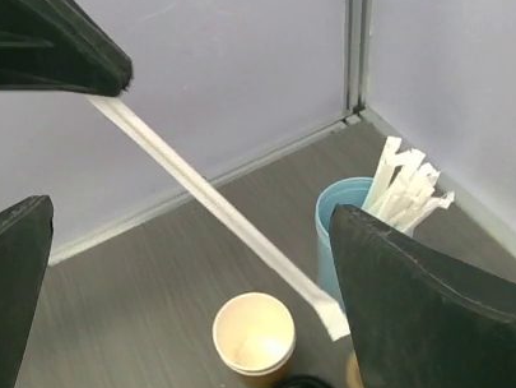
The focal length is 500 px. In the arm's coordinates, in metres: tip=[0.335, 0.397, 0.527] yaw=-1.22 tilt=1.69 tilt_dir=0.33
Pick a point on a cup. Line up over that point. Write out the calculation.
Cup: pixel (254, 327)
Spot straight below the gripper: below the image
Offset right in the image ≈ -0.002 m
Offset up in the image ≈ 0.172 m
Image right, in the arm's axes = (cos(yaw), sin(yaw)) = (cos(-1.22), sin(-1.22)) = (0.344, -0.939)
Image up, in the arm's axes = (-sin(yaw), cos(yaw)) = (0.939, 0.344)
Move = offset right × image right + offset up × image up = -0.002 × (0.344, -0.939) + 0.172 × (0.939, 0.344) = (0.161, 0.061) m
New position = tip + move = (0.335, 0.397) + (0.161, 0.061) = (0.496, 0.458) m
Distance to move = √(0.161² + 0.061²) = 0.172 m
Lined up already (within 0.02 m)? 0.172 ≥ 0.02, so no
